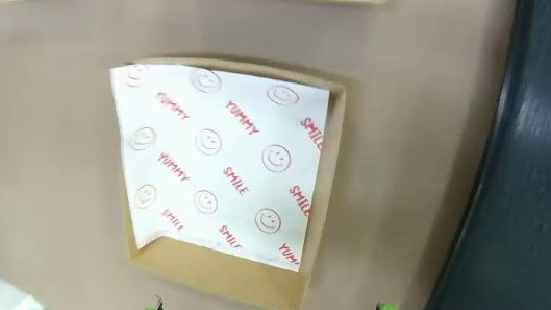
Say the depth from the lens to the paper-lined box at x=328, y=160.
22.1 centimetres, roughly.
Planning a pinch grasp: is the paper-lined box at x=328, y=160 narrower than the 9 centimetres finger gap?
No
